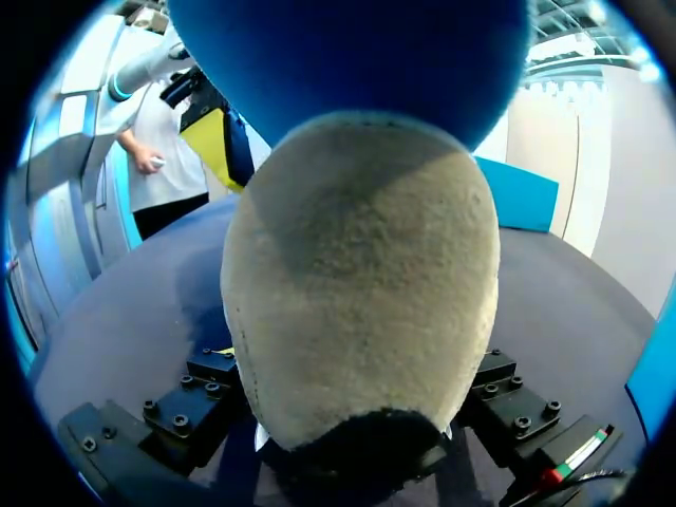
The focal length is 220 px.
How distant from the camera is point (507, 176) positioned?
35.8 cm

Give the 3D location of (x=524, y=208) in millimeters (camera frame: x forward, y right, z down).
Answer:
(392, 396, -119)

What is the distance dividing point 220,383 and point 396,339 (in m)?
0.07

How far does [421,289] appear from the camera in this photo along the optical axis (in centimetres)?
4.5

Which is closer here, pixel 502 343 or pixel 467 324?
pixel 467 324

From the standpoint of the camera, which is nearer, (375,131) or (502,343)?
(375,131)

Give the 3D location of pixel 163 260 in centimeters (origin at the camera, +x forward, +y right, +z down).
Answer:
(23.0, -26.7, 0.0)

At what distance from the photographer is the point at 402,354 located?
0.145 feet

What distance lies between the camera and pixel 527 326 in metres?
0.15

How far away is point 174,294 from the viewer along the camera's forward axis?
0.17 metres

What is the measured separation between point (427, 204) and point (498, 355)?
0.07 metres

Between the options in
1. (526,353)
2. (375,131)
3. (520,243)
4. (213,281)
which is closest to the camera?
(375,131)

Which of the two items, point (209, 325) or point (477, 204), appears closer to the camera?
point (477, 204)

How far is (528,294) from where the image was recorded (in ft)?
0.63

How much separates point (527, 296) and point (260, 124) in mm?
272

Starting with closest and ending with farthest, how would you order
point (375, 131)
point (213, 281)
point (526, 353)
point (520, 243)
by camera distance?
point (375, 131)
point (526, 353)
point (213, 281)
point (520, 243)

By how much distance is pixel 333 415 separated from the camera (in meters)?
0.04

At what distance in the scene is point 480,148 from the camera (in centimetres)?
151.8

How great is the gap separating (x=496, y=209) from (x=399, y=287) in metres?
0.47

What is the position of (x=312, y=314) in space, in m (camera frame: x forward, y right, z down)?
(0.046, -0.009, 0.011)

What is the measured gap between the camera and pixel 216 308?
0.16 meters

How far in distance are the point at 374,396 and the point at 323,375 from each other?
1.3 cm

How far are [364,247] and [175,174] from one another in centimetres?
99.7
